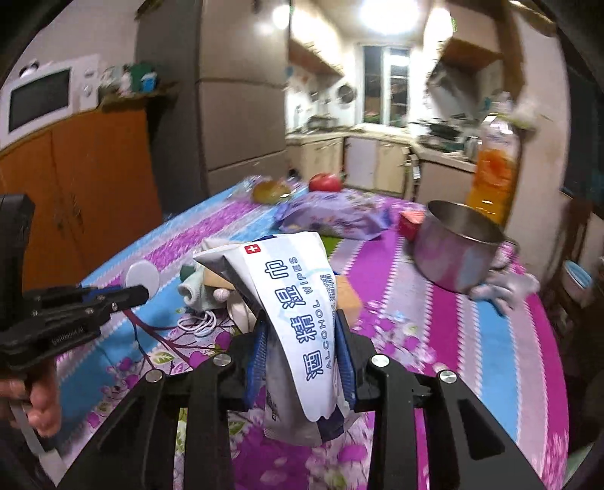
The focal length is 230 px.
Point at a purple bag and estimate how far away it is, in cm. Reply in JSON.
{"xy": [347, 213], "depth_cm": 36.2}
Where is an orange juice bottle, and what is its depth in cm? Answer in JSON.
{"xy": [493, 182], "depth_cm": 29.9}
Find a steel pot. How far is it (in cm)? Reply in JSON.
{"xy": [456, 245], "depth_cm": 24.1}
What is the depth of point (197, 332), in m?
0.22
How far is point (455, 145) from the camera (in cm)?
141.9
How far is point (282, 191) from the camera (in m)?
0.51
